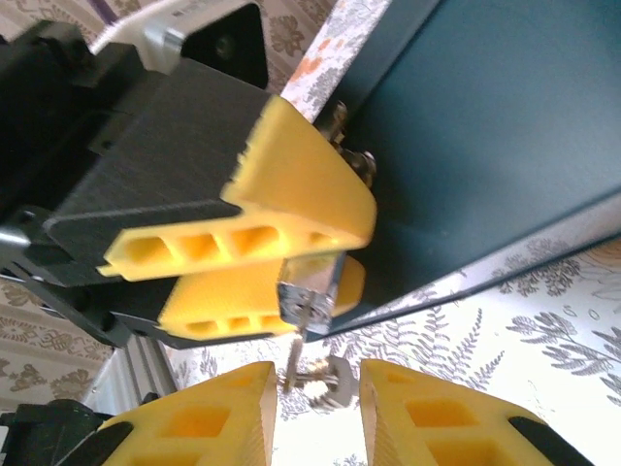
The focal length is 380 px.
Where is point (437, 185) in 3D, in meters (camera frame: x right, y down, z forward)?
(0.031, -0.012, 0.095)

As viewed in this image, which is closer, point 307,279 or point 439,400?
point 439,400

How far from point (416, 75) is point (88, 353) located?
70.9 cm

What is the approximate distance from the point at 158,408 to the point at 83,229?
37 mm

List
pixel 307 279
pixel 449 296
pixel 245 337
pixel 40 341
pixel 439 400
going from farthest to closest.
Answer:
1. pixel 40 341
2. pixel 449 296
3. pixel 245 337
4. pixel 307 279
5. pixel 439 400

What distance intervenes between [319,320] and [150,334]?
5.8 centimetres

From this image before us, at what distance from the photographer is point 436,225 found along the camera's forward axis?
0.316 ft

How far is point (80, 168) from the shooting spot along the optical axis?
0.306 feet

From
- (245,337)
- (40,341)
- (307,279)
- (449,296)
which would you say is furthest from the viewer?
(40,341)

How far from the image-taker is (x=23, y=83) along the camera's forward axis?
82 millimetres

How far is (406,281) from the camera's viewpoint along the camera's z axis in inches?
4.27

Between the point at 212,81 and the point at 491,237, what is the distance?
0.08 metres

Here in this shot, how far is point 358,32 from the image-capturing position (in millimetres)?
510

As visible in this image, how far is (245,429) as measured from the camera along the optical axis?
0.06 meters

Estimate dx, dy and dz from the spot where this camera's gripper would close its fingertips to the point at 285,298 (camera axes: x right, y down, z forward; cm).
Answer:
(-0.8, -1.9, 0.3)

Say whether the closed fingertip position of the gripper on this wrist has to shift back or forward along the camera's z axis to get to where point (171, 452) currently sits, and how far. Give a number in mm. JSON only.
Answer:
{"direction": "back", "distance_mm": 35}

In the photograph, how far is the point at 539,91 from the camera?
0.07 metres

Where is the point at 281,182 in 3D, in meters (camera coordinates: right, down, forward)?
(-0.007, -0.011, 0.081)

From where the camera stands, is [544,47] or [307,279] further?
[307,279]

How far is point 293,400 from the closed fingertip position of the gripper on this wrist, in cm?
23.4

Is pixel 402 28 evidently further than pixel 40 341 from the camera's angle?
No

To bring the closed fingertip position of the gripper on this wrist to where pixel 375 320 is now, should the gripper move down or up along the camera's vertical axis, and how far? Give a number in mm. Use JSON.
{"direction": "down", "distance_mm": 31}

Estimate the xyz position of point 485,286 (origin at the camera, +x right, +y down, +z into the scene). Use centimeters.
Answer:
(10.8, 3.4, 23.7)

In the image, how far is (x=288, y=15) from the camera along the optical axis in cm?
66.2

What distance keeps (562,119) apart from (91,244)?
0.312 ft

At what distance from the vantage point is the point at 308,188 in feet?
0.28

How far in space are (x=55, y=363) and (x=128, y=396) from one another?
183 millimetres
